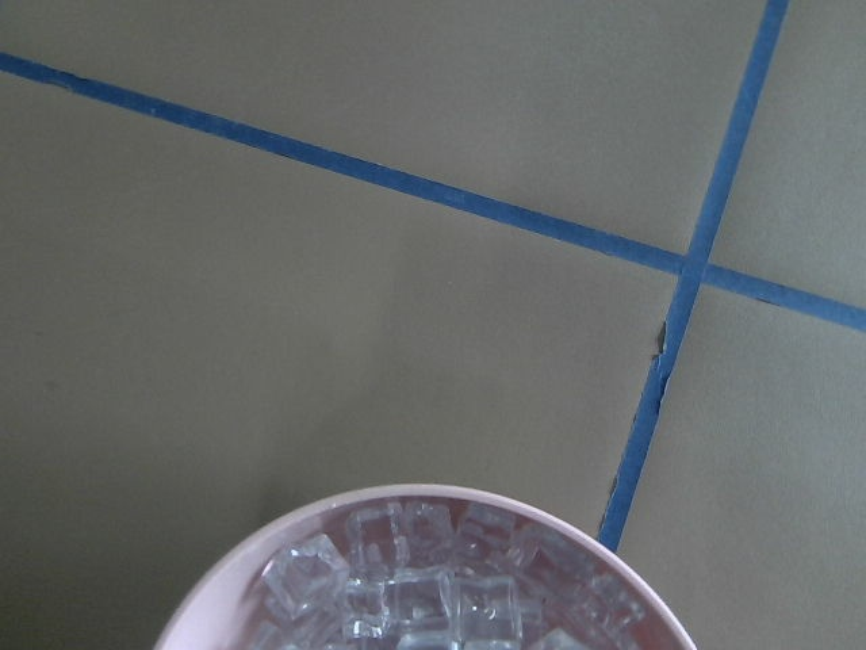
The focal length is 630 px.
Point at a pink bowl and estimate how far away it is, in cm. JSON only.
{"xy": [209, 619], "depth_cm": 23.3}
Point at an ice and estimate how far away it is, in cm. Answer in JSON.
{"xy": [305, 576], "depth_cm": 24.9}
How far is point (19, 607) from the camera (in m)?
0.318
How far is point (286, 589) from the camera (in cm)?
24.9
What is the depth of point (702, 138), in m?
0.305
